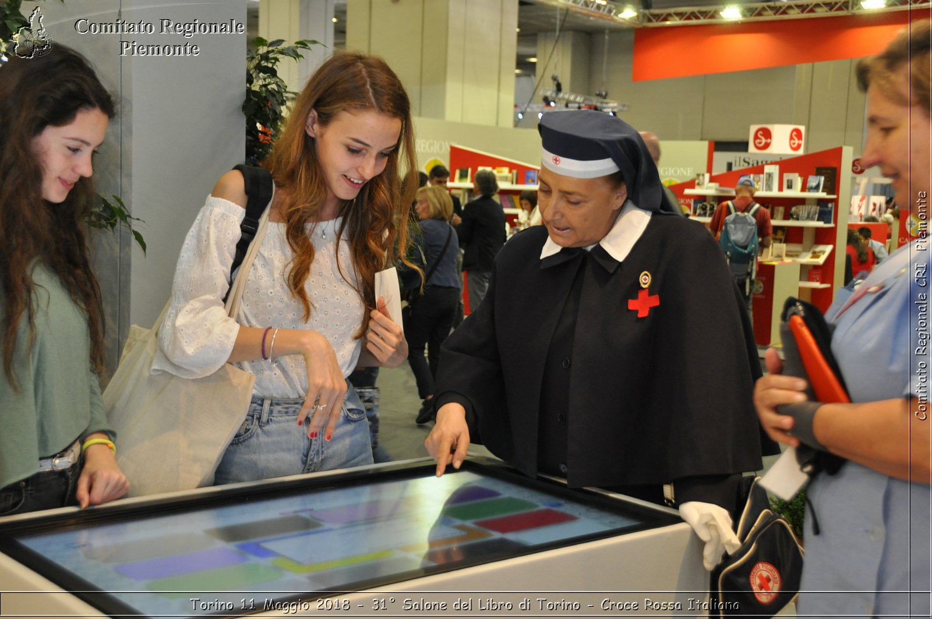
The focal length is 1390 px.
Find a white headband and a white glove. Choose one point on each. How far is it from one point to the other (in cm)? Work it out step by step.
White headband: at (578, 166), depth ≈ 280.5 cm
White glove: at (711, 530), depth ≈ 258.5 cm
Difference in the image plane ≈ 73.7 cm
Depth difference = 280.5 - 258.5 = 22.0 cm
Distance = √(difference in the image plane² + depth difference²) = √(73.7² + 22.0²) = 76.9 cm
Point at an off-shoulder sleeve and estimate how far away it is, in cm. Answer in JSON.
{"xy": [200, 296], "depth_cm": 278.7}
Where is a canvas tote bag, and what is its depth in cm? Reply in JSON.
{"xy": [176, 409], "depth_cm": 282.5}
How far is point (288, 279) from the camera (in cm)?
287.1
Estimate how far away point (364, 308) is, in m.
3.002
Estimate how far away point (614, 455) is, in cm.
278.9
